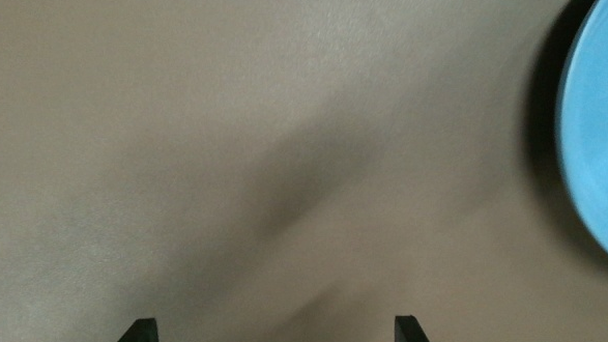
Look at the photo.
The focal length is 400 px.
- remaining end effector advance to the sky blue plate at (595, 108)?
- about 2.2 inches
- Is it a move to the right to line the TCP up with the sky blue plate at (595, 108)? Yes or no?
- yes
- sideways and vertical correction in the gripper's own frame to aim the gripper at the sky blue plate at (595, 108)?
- right by 6.6 inches, then up by 3.6 inches
